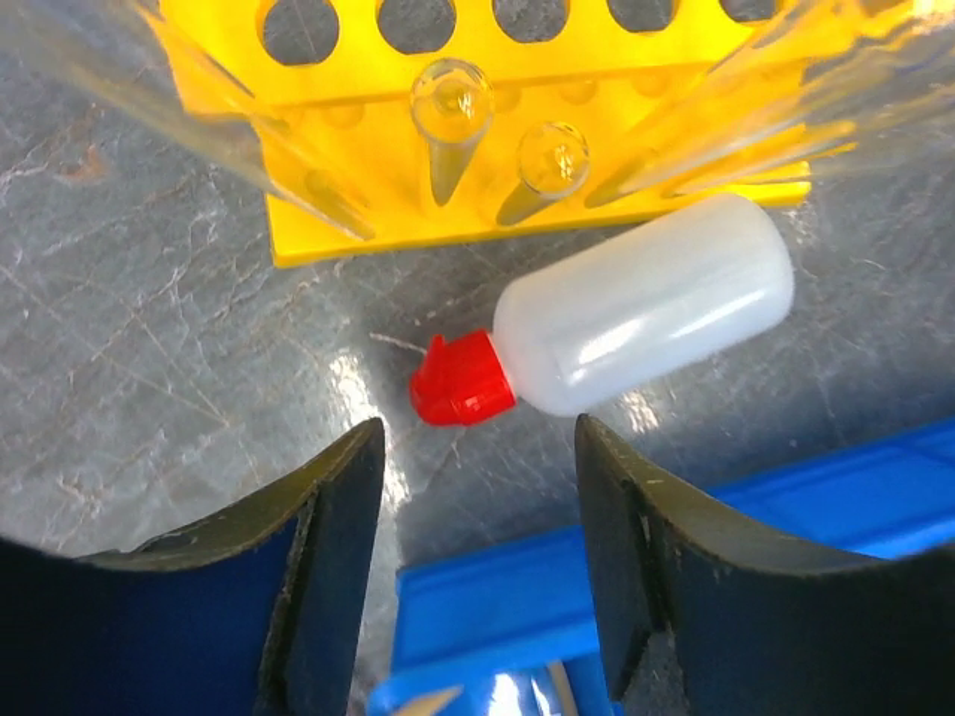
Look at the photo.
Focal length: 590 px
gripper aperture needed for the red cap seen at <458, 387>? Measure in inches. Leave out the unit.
1.4
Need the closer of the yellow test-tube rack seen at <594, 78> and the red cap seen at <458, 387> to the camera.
yellow test-tube rack
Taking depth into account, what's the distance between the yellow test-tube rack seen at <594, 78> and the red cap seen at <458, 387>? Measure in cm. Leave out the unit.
11.3
